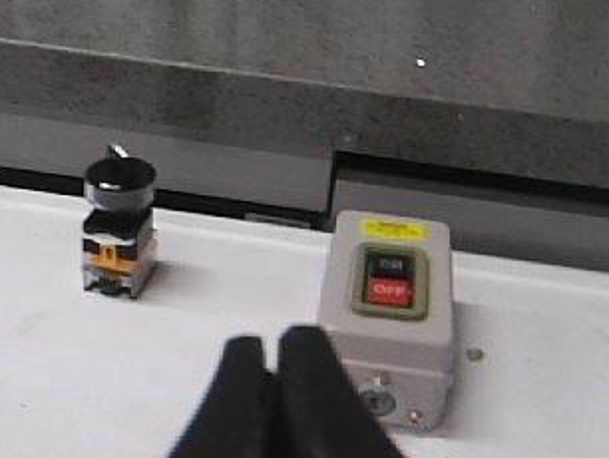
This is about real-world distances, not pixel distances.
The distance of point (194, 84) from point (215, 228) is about 0.086 meters.
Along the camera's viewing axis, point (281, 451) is 0.090 meters out.
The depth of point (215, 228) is 0.561 meters.
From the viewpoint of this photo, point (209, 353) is 0.467 meters away.
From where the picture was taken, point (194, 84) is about 0.524 meters away.
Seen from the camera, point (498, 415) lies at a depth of 0.449 meters.
